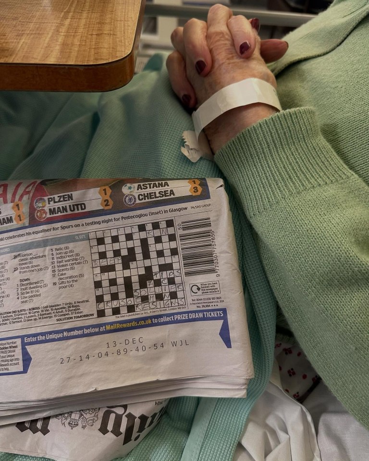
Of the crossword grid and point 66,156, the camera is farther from point 66,156.
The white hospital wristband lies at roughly 36.2 centimeters from the camera.
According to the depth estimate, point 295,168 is 34.5 centimeters from the camera.
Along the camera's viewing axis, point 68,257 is 34.2 centimeters out.
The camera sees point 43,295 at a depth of 33.7 centimeters.
